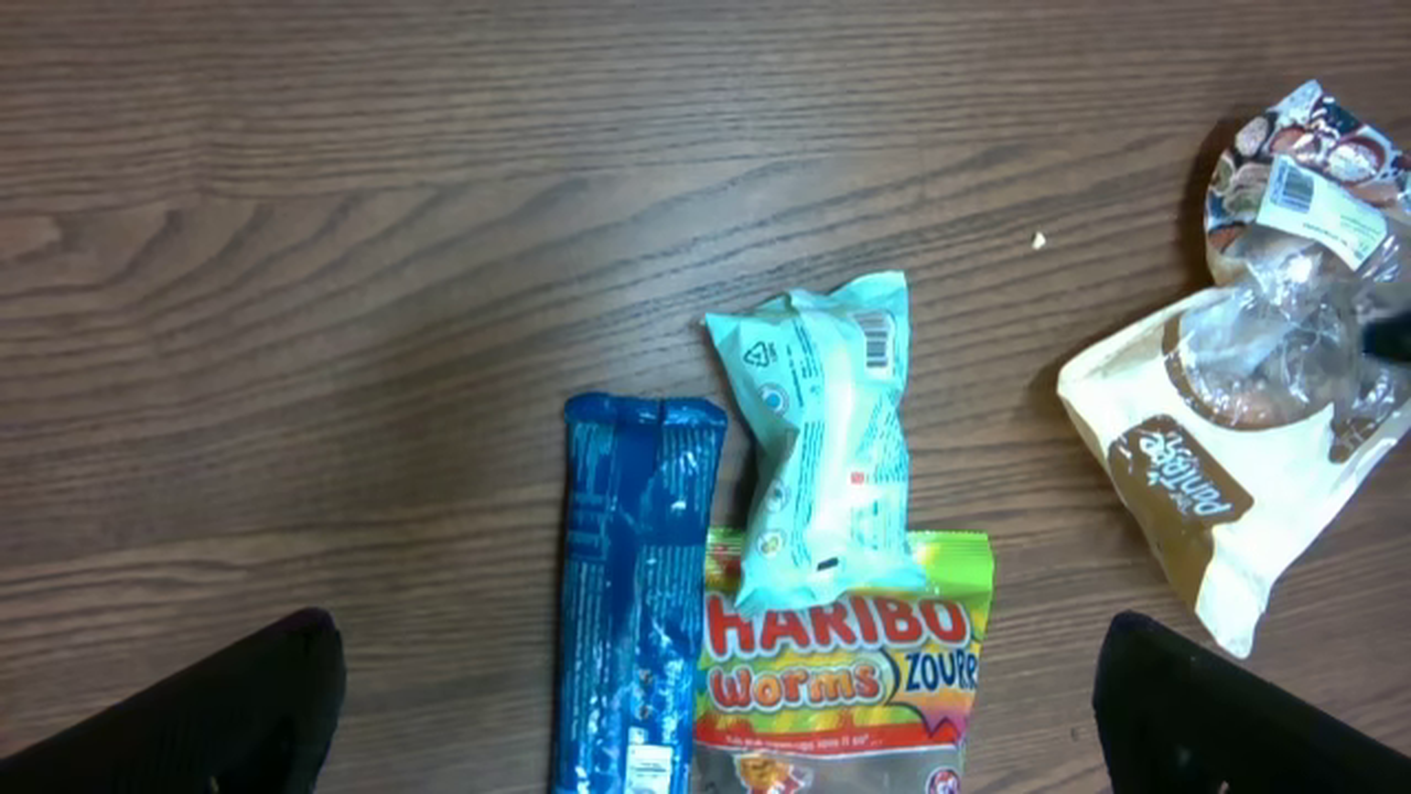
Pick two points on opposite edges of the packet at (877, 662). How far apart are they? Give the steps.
True size ~ 10.8 cm
Edges: (703, 661), (978, 664)
Size in the image = sqrt((978 - 703)**2 + (664 - 661)**2) = 275 px
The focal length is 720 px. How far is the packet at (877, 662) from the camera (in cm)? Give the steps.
Distance from the camera = focal length * true size / size in the image = 720 * 10.8 / 275 = 28.3 cm
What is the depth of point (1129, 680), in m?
0.082
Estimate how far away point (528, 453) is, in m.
0.286
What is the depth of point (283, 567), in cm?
27.4
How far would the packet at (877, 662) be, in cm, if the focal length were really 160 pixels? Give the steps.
Distance from the camera = focal length * true size / size in the image = 160 * 10.8 / 275 = 6.3 cm
